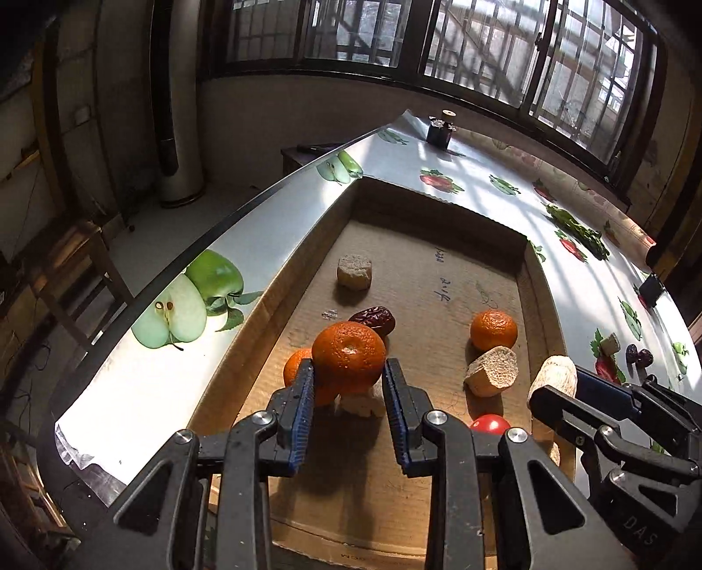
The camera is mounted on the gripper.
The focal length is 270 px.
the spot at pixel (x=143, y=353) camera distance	5.1 inches
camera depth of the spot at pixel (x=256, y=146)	55.9 inches
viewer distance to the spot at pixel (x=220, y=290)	7.0 inches
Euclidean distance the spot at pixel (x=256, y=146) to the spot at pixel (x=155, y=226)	32.3 inches
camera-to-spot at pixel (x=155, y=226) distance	53.2 inches
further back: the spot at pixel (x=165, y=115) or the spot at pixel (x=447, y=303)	The spot at pixel (x=165, y=115)
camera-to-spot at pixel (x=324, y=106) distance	44.9 inches
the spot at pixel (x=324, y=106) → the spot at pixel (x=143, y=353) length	56.3 inches
